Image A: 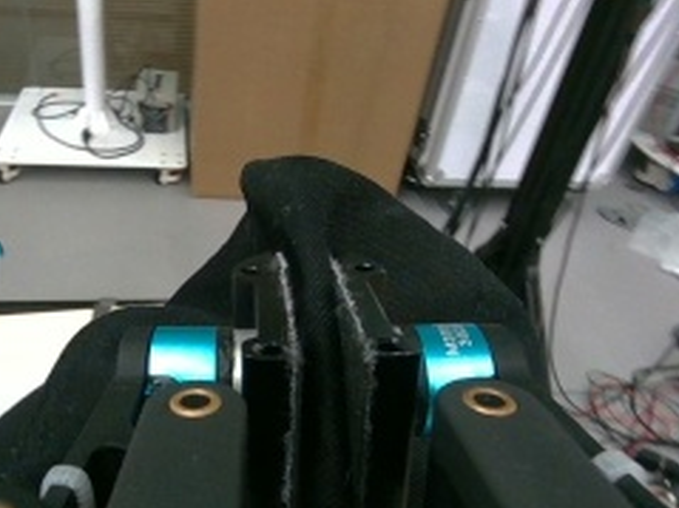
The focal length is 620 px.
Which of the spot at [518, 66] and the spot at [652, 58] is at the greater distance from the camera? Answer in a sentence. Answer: Comparing the spot at [518, 66] with the spot at [652, 58], the object at greater depth is the spot at [652, 58].
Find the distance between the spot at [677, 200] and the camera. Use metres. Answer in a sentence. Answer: The picture puts the spot at [677, 200] at a depth of 2.82 meters.
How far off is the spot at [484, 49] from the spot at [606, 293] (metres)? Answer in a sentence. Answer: The segment joining the spot at [606, 293] and the spot at [484, 49] has a length of 0.88 meters.
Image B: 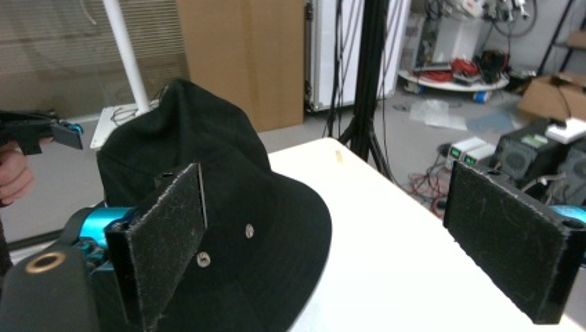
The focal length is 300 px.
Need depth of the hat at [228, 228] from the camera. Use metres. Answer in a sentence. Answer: Seen from the camera, the hat at [228, 228] lies at a depth of 0.21 meters.
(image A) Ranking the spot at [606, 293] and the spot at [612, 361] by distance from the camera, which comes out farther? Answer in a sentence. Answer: Looking at the spot at [606, 293] and the spot at [612, 361], the one further back is the spot at [606, 293].
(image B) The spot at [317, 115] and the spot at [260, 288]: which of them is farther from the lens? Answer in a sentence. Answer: Measured from the camera, the farther of the spot at [317, 115] and the spot at [260, 288] is the spot at [317, 115].
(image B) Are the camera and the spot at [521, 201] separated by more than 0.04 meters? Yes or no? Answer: Yes
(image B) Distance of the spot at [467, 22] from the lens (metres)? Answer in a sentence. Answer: Measured from the camera, the spot at [467, 22] is 2.63 meters away.
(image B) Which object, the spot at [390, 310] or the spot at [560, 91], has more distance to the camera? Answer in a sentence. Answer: In terms of distance to the camera, between the spot at [390, 310] and the spot at [560, 91] the larger belongs to the spot at [560, 91].
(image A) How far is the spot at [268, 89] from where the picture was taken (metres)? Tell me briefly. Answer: The spot at [268, 89] is at a depth of 2.02 meters.
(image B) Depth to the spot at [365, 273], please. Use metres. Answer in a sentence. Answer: The spot at [365, 273] lies at roughly 0.44 meters from the camera.
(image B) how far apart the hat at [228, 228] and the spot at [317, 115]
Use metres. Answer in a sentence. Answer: Measured in 3D, the distance from the hat at [228, 228] to the spot at [317, 115] is 2.29 meters.
